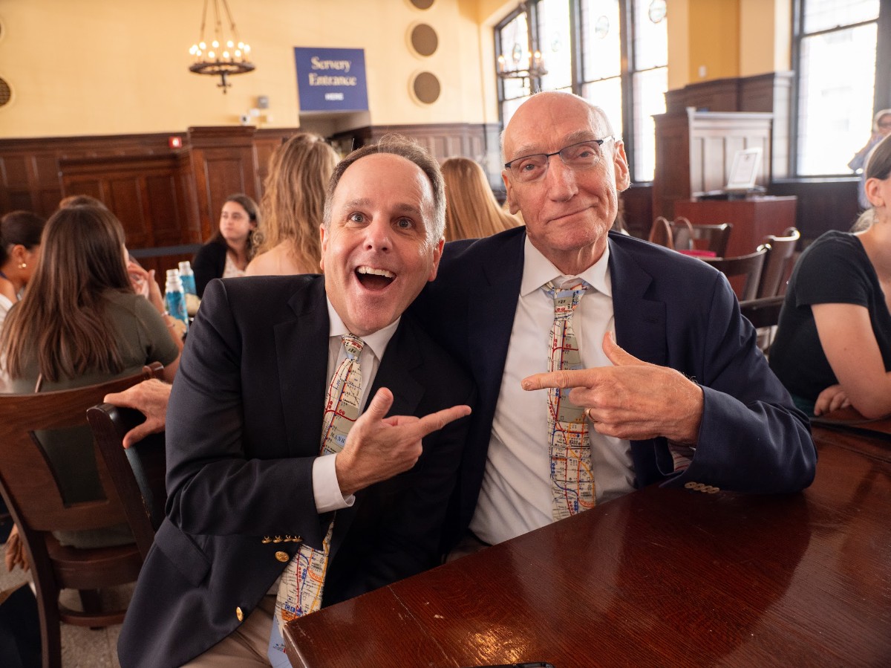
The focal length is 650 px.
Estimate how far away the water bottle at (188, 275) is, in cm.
359.4
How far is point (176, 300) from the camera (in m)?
3.06
